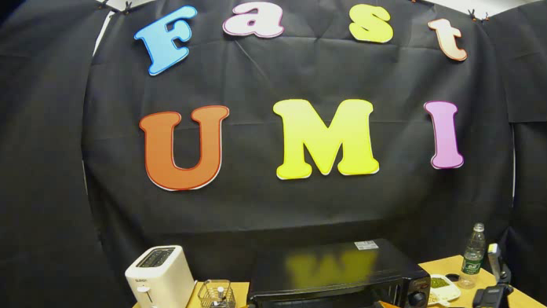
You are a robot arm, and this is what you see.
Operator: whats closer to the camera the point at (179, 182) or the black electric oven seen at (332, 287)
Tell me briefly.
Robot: I'd say the black electric oven seen at (332, 287).
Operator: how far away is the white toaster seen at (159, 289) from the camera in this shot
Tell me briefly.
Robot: The camera is 45.0 cm from the white toaster seen at (159, 289).
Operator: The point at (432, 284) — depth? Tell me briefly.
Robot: 47.1 cm or so.
